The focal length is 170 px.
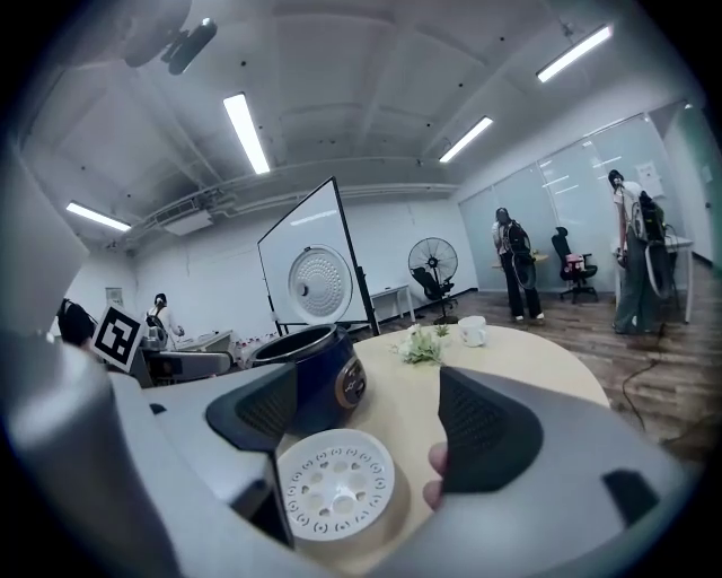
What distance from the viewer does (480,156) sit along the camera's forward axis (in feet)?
9.102

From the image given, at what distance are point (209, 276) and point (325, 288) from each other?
369.6 centimetres

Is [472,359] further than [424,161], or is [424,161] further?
[424,161]

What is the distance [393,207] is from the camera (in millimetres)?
3597

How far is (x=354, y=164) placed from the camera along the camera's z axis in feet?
10.343

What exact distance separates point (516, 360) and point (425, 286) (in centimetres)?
300.0

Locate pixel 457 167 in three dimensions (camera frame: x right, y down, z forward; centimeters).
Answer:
(222.6, -291.2, 344.6)

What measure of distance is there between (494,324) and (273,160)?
454.1 cm

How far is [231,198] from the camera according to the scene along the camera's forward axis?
229.3cm

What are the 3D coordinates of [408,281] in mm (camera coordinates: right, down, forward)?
(883, -68, 3582)

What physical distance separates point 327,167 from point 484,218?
3558mm

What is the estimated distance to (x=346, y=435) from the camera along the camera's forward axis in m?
0.268

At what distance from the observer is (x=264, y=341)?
2.609 metres

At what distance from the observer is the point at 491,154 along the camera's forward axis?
99.40 inches

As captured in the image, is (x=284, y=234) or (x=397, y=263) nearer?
(x=284, y=234)

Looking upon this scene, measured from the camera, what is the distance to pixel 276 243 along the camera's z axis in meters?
1.332

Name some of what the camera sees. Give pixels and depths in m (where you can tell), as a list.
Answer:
- tray [335, 485]
- cooker [308, 362]: 0.295 m

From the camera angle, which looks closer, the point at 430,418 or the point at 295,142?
the point at 430,418
